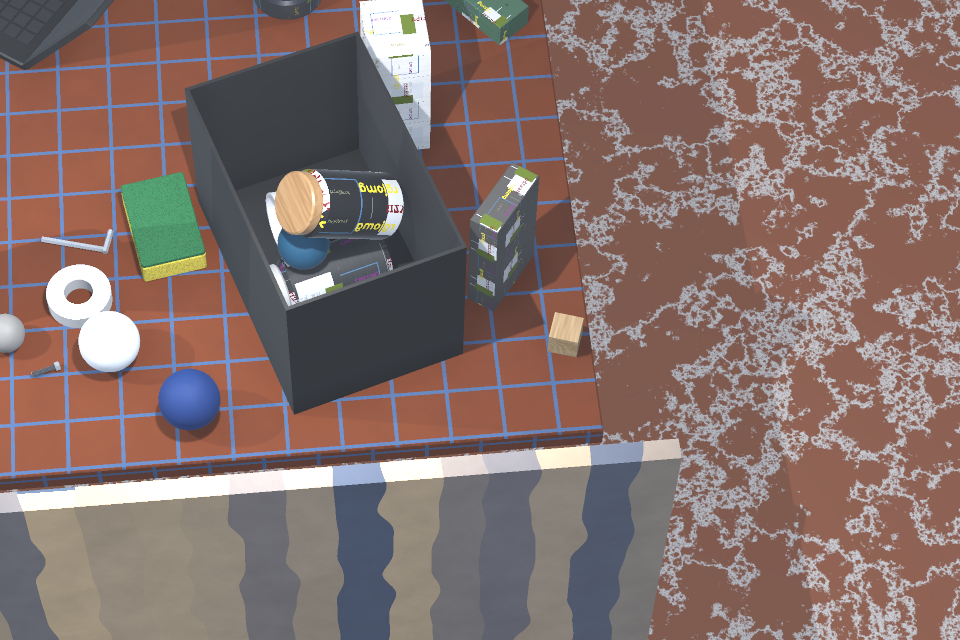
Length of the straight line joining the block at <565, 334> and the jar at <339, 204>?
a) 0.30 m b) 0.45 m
a)
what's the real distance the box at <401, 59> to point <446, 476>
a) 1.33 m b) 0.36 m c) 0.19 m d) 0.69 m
d)
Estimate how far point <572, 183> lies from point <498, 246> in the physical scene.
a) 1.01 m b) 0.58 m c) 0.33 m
a)
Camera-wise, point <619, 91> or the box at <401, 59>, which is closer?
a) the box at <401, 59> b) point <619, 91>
a)
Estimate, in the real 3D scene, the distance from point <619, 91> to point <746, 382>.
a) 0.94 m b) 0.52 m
b)
